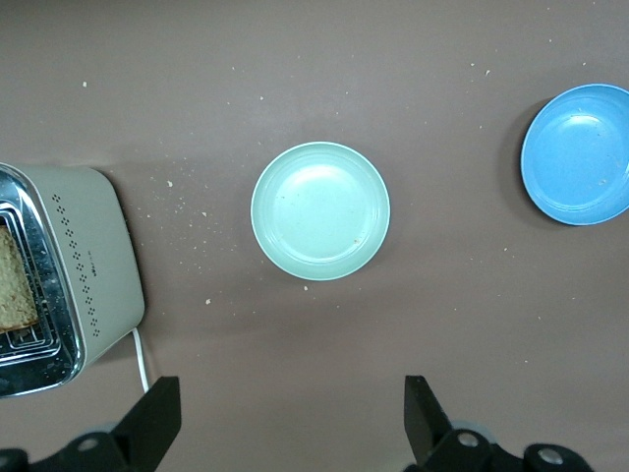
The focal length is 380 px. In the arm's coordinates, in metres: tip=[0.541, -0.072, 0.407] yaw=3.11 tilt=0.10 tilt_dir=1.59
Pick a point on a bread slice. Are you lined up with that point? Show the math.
Bread slice: at (18, 312)
Where the gripper would land: (309, 231)
Error right in the image ≈ -0.297 m
Error up in the image ≈ -0.047 m
Image right, in the arm's axes = (cos(yaw), sin(yaw)) = (cos(3.11), sin(3.11)) = (-1.000, 0.032)
Image up, in the arm's axes = (-sin(yaw), cos(yaw)) = (-0.032, -1.000)
Move = error right × image right + error up × image up = -0.297 × (-1.000, 0.032) + (-0.047) × (-0.032, -1.000) = (0.299, 0.037) m
Target = tip + move = (0.541, -0.072) + (0.299, 0.037) = (0.840, -0.035) m
Length of the move = √(0.299² + 0.037²) = 0.301 m
Lined up (within 0.02 m)? 0.301 ≥ 0.02, so no
